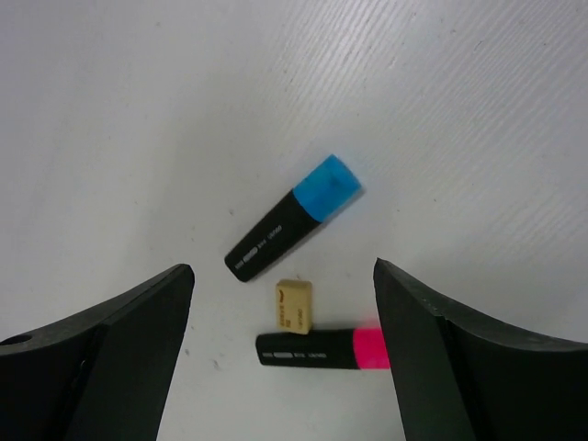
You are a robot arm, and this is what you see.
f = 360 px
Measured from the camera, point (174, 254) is 27 cm away.
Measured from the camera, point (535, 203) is 19 cm away.
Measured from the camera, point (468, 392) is 7 cm away.
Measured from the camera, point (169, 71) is 24 cm away.
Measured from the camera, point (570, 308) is 20 cm away.
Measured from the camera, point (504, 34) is 18 cm away.
